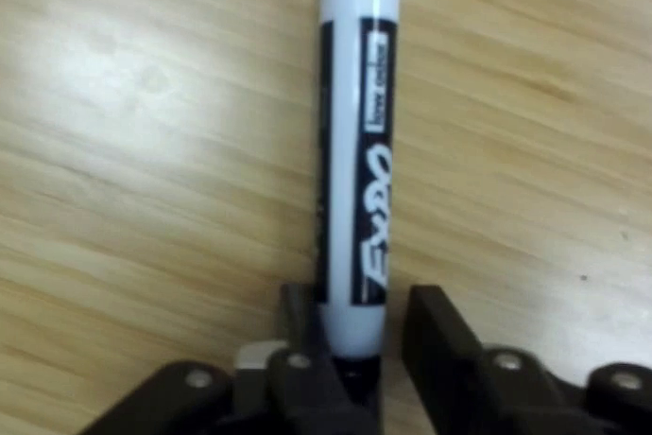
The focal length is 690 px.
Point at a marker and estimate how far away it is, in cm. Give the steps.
Position in the image: (356, 134)
Endpoints: (320, 150), (391, 153)
Apparent span = √((391 - 320)² + (153 - 150)²) = 71 px
True span ≈ 1.5 cm
Depth = focal length · true span / apparent span = 690 · 1.5 / 71 = 14.6 cm
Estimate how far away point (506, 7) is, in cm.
16.1
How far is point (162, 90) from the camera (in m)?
0.162
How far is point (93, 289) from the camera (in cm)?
16.7
